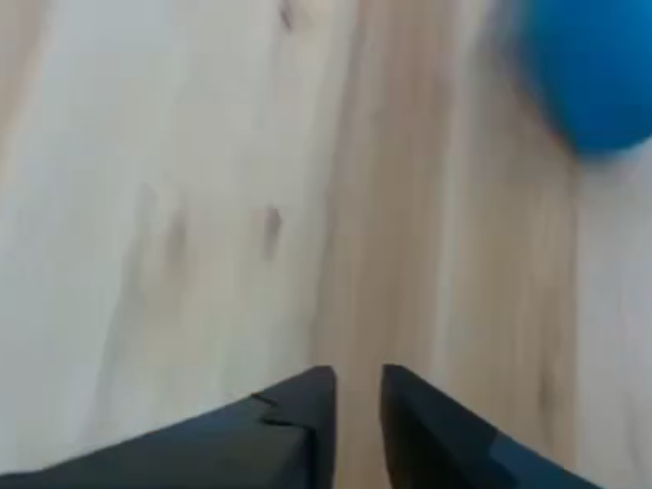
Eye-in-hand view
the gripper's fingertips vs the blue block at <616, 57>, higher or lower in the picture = lower
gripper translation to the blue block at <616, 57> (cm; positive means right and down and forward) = +8.0, -6.9, +7.2
